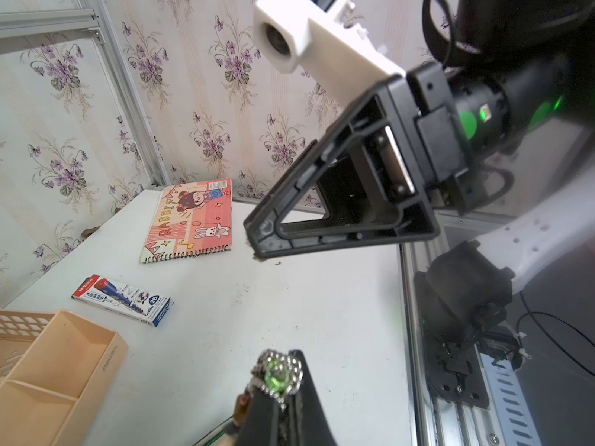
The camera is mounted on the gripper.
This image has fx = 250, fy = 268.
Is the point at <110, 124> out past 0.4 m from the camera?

yes

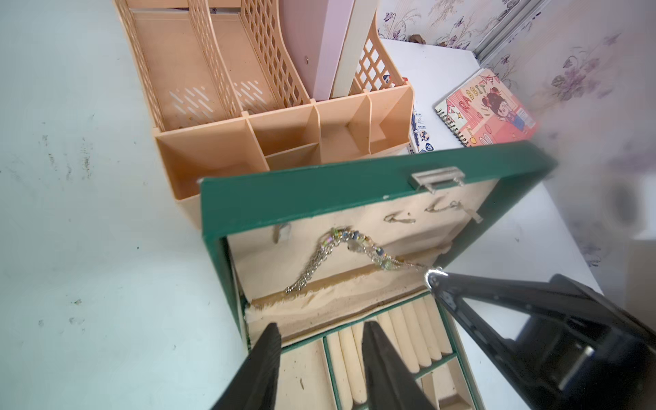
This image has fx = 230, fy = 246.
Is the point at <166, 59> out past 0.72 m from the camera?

no

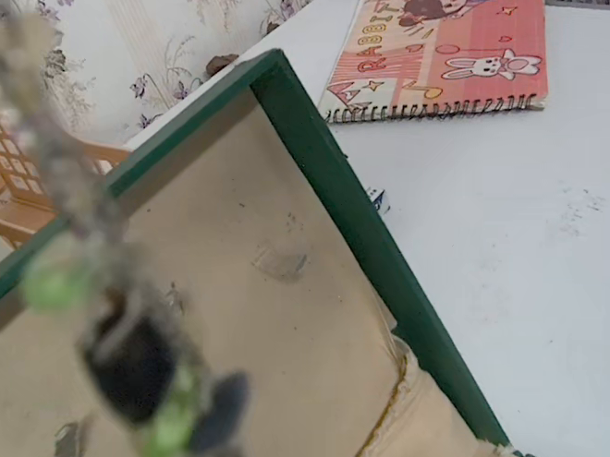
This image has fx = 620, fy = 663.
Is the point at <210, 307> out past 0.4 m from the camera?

no

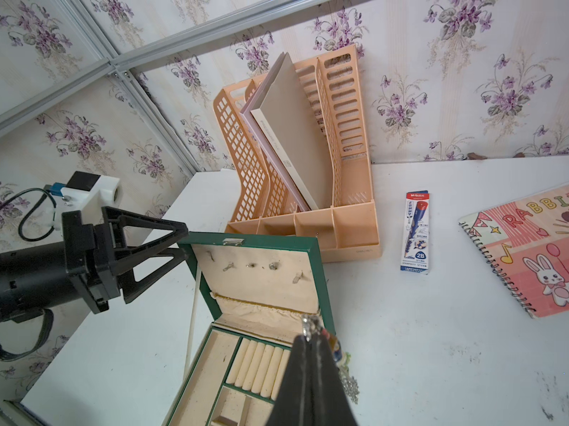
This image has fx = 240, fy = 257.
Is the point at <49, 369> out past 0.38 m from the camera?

yes

